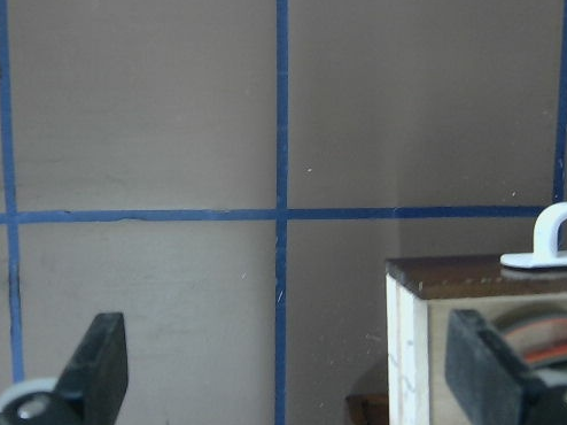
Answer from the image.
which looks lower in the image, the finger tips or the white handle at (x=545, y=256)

the finger tips

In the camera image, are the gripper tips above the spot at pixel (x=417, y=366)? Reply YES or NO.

YES

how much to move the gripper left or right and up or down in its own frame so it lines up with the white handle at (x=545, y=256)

0.158 meters right / 0.032 meters down

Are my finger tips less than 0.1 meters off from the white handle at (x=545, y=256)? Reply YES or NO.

NO

